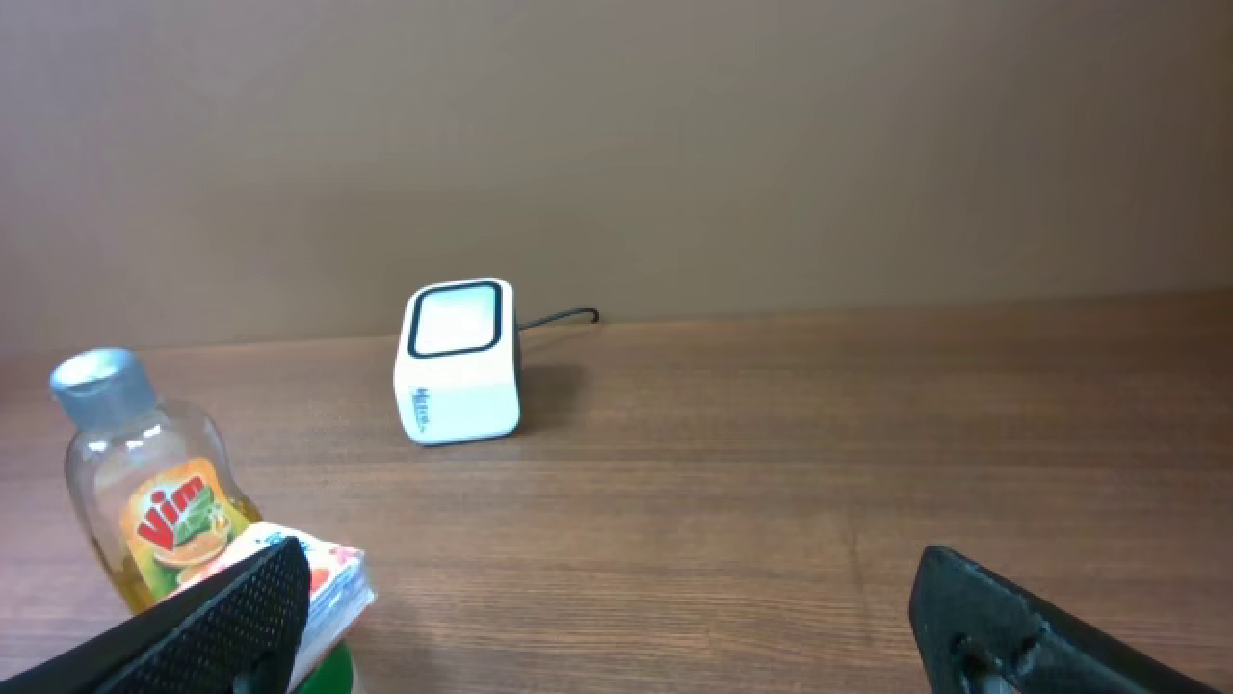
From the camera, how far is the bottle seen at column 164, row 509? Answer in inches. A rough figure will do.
11 in
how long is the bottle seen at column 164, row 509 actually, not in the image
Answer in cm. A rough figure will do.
11 cm
